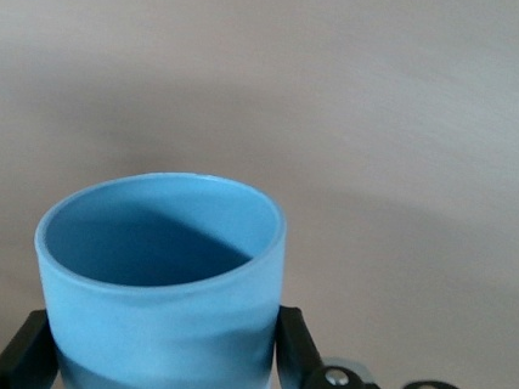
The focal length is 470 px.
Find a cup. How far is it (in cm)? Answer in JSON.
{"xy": [161, 264], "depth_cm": 18.3}
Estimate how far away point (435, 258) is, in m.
0.27
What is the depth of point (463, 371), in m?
0.27
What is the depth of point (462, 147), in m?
0.26
